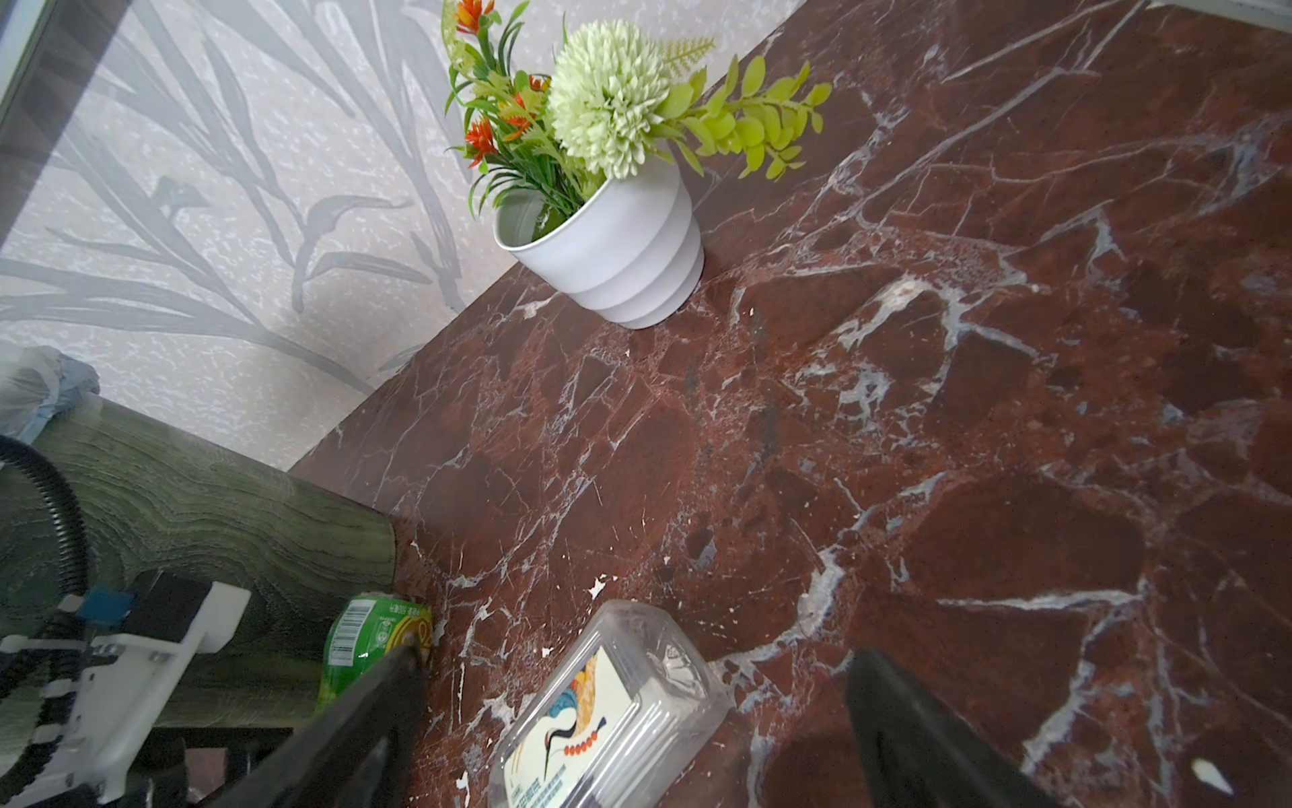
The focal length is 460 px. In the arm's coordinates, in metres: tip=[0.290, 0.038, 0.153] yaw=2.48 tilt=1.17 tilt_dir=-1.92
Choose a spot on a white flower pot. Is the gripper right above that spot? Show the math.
White flower pot: at (621, 256)
Going straight down, the gripper lands at: (824, 703)
Error right in the image: about -0.047 m
Error up in the image: about 0.223 m
Image right, in the arm's axes = (cos(yaw), sin(yaw)) = (cos(2.48), sin(2.48)) = (-0.789, 0.614)
Image up, in the arm's axes = (-sin(yaw), cos(yaw)) = (-0.614, -0.789)
Move = error right * image right + error up * image up = -0.047 * (-0.789, 0.614) + 0.223 * (-0.614, -0.789) = (-0.100, -0.205) m
Target = tip + move = (0.290, 0.038) + (-0.100, -0.205) = (0.190, -0.167) m
Distance to move = sqrt((-0.100)^2 + (-0.205)^2) = 0.228 m
Lined up (within 0.02 m)? 0.228 >= 0.02, so no
